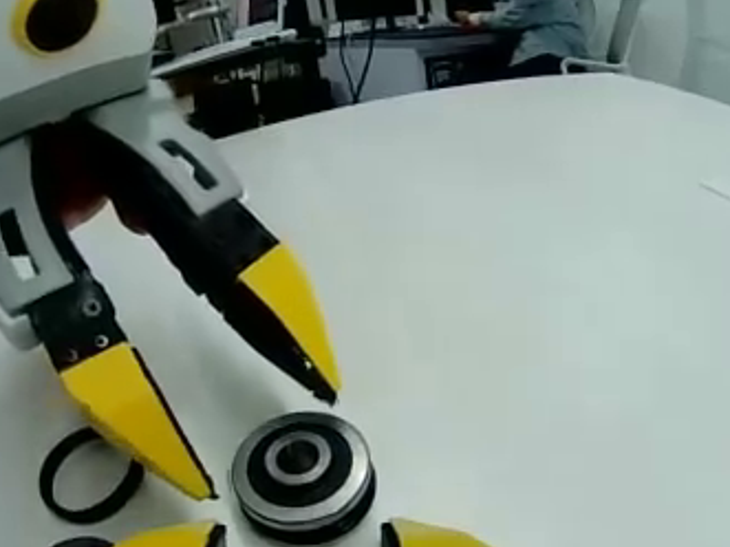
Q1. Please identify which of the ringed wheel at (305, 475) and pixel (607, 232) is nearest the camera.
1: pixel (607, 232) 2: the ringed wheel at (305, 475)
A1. 2

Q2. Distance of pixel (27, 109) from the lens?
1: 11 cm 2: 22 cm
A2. 1

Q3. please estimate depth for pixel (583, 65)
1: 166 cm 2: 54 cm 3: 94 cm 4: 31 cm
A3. 1

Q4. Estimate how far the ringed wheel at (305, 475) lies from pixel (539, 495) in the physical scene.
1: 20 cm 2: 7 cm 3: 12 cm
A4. 2

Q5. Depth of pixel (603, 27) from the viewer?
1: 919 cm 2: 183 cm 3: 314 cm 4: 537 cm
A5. 2

